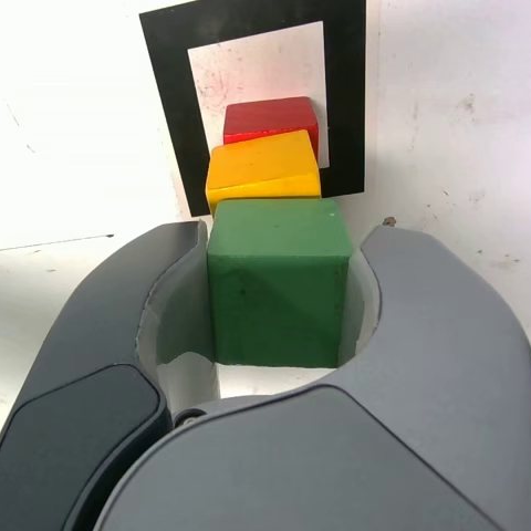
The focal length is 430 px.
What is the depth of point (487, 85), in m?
0.199
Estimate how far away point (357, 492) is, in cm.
5.0
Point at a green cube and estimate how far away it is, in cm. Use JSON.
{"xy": [300, 264], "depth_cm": 11.0}
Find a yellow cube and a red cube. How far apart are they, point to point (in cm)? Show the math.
Yellow cube: pixel (268, 166), depth ≈ 15.5 cm
Red cube: pixel (250, 121), depth ≈ 19.0 cm
Difference in the image plane ≈ 2.8 cm
Depth difference = 19.0 − 15.5 = 3.5 cm
Total distance = √(difference in the image plane² + depth difference²) = √(2.8² + 3.5²) = 4.5 cm
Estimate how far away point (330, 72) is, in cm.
20.0
